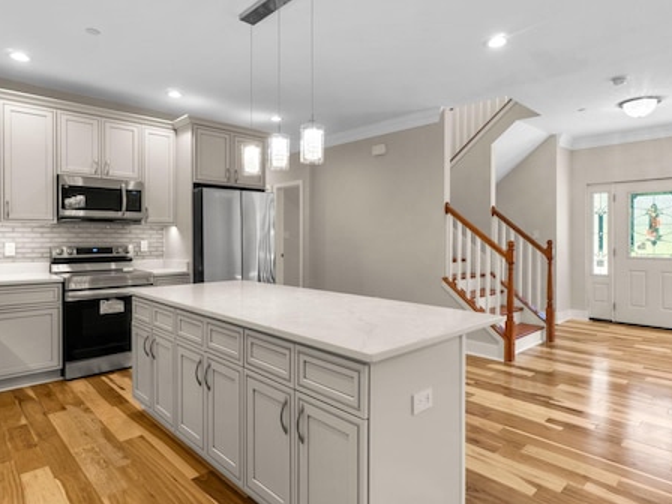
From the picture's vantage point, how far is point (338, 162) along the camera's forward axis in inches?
237

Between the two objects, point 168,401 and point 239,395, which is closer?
point 239,395

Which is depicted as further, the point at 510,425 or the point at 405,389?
the point at 510,425

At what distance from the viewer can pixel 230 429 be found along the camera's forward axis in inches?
85.1

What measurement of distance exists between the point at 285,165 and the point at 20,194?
105 inches

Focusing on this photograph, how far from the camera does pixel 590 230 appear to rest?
6.52 metres

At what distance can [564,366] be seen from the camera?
4.28 metres

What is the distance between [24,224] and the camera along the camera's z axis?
4.00 metres

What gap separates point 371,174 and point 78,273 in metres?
3.42

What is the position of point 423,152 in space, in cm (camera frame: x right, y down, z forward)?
(100, -114, 506)

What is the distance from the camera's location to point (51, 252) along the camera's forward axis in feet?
13.5

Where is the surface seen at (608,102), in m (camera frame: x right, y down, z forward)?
(2.93, -1.61, 4.77)

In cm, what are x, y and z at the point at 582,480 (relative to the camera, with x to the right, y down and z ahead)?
(129, 120, 234)

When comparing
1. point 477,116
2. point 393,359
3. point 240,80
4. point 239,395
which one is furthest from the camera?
point 477,116

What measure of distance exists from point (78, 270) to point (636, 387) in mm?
5007

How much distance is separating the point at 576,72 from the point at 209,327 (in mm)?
3753

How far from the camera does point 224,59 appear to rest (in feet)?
11.5

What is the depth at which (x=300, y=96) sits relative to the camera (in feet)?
14.6

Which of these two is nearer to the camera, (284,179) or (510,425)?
(510,425)

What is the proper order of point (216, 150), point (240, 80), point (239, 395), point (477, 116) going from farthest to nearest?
point (477, 116)
point (216, 150)
point (240, 80)
point (239, 395)

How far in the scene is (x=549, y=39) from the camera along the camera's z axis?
3205 millimetres

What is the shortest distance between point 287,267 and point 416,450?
5.36m

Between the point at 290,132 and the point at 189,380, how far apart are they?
4.34m
